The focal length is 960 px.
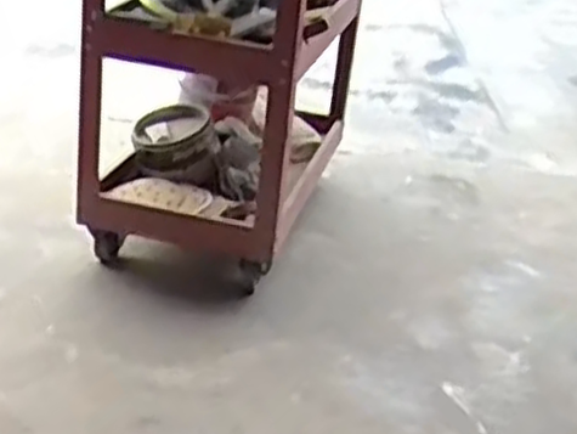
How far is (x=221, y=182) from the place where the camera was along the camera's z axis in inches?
63.99

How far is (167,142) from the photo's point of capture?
164.5cm

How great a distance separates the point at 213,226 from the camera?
59.66 inches

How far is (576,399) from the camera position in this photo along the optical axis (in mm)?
1422

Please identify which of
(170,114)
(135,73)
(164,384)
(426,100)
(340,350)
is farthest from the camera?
(426,100)

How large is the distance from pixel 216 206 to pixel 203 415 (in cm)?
42.9

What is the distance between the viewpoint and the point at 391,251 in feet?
5.95

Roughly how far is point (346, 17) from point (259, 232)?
0.52 meters

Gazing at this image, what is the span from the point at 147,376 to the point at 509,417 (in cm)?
50.1

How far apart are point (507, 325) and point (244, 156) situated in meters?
0.53

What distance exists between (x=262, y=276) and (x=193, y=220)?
0.16 meters

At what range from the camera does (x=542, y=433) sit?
1.34 m

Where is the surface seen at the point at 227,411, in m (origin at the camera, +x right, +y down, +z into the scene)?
(-0.079, 0.254, 1.278)

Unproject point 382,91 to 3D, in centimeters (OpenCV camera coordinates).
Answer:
(23.2, -31.0, 238.0)

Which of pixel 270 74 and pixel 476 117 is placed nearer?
pixel 270 74

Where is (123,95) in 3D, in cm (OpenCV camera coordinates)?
(-36.5, -26.9, 212.3)

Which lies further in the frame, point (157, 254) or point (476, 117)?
point (476, 117)

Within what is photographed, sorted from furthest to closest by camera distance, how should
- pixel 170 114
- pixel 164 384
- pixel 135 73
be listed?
pixel 135 73, pixel 170 114, pixel 164 384

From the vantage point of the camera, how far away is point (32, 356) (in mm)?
1341

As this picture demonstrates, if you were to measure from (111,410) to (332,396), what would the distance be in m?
0.30

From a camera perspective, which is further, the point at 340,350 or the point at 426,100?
the point at 426,100

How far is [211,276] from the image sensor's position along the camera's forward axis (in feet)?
5.10

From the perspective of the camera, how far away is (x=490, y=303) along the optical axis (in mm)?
1603
